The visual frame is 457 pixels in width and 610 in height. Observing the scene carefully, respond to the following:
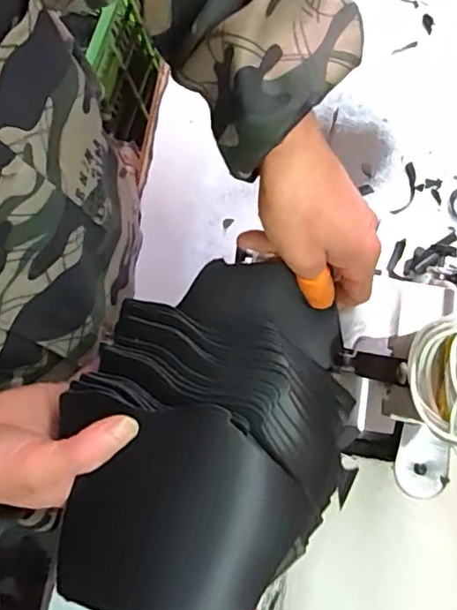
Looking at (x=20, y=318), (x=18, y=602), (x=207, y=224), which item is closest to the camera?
(x=20, y=318)

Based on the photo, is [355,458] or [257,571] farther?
[355,458]

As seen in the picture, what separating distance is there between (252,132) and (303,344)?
6.01 inches

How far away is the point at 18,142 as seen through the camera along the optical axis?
0.276 metres

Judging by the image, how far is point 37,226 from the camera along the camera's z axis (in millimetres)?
310

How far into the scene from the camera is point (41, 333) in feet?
1.198

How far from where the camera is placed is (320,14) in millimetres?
281

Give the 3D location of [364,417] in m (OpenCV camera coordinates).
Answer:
(0.090, 0.071, 0.365)

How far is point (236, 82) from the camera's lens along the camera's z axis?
0.853ft

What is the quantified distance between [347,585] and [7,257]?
278 mm

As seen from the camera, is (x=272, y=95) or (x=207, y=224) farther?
(x=207, y=224)

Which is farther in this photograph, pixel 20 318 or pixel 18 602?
pixel 18 602

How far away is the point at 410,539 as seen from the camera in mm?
356

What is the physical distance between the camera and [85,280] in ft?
1.189

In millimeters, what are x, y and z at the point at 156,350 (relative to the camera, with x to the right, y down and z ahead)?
(-42, 25, 348)

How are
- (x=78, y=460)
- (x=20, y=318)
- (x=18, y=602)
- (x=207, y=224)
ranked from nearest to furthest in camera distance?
1. (x=78, y=460)
2. (x=20, y=318)
3. (x=207, y=224)
4. (x=18, y=602)

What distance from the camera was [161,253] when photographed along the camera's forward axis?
53.1 cm

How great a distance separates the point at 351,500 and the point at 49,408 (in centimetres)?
19.9

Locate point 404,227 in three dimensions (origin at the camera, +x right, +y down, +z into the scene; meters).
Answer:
(0.173, -0.077, 0.522)

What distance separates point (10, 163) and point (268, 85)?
0.131 metres

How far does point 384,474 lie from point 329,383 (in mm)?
66

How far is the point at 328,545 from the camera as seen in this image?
0.359 metres

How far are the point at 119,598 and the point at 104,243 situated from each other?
20.2 centimetres
